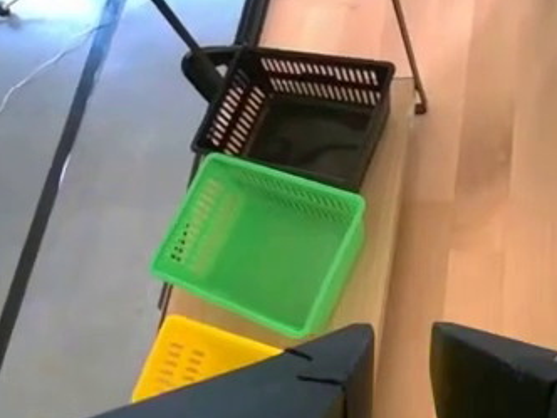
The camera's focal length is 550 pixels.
| the yellow basket at (200, 353) lateral offset from the jaws | Left: 13 cm |
| the yellow basket at (200, 353) forward distance from tips along the approach axis | 29 cm |
